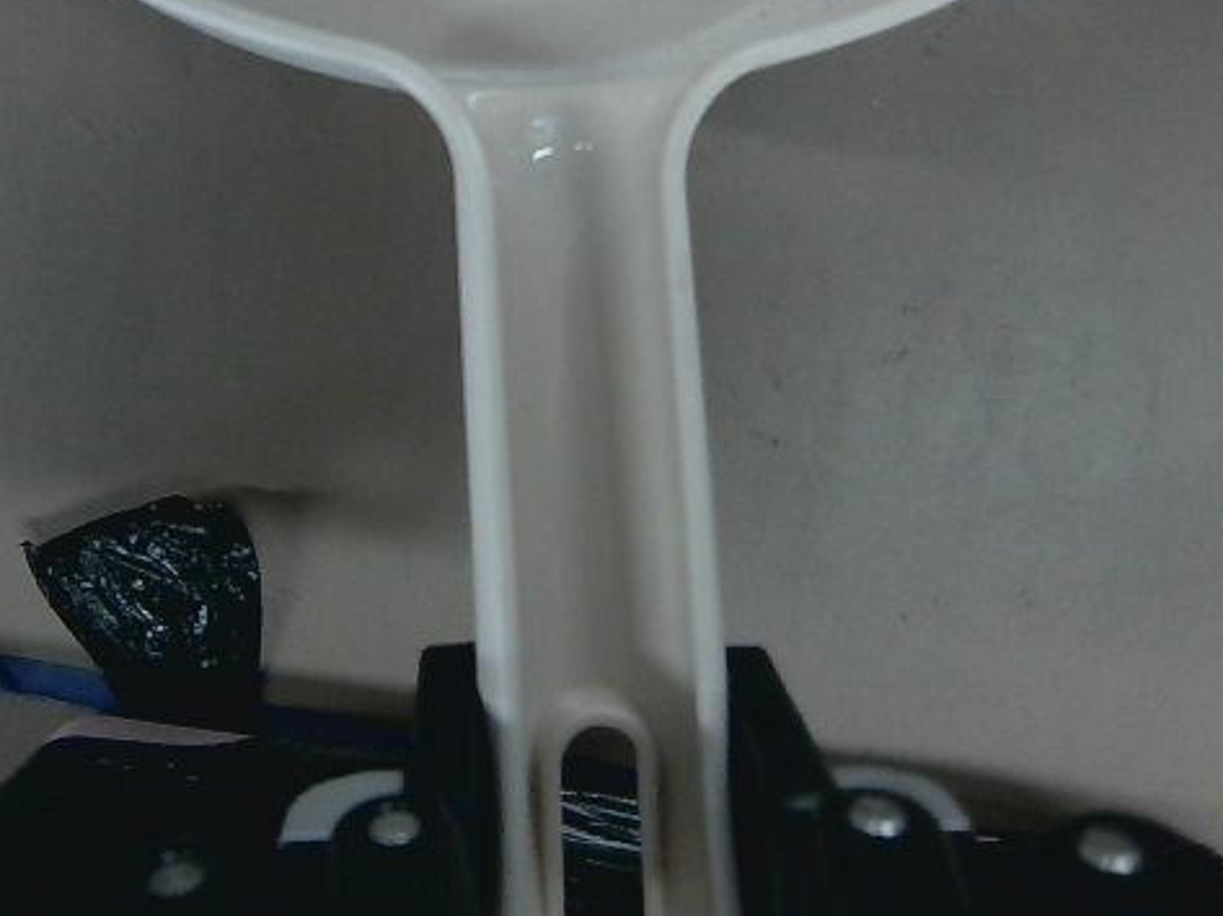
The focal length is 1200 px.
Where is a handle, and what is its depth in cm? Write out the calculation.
Position in the image: (595, 591)
Edges: (474, 510), (706, 496)
Size in the image = √((706 − 474)² + (510 − 496)²) = 232 px
True size ≈ 2.8 cm
Distance = focal length × true size / size in the image = 1200 × 2.8 / 232 = 14.5 cm
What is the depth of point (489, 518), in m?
0.141
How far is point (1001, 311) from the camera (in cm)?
29.7
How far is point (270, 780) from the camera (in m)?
0.259
